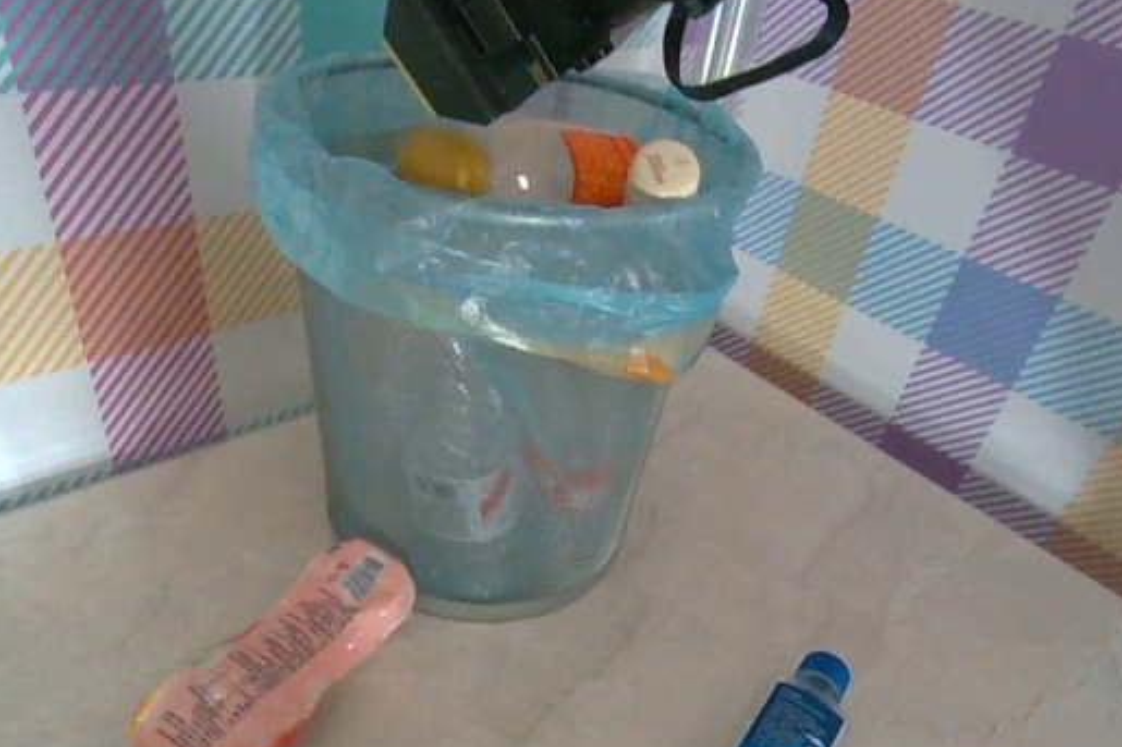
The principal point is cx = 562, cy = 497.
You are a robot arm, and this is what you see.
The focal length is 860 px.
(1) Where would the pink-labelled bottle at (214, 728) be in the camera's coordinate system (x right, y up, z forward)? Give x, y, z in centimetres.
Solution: (-16.5, -10.9, 40.3)
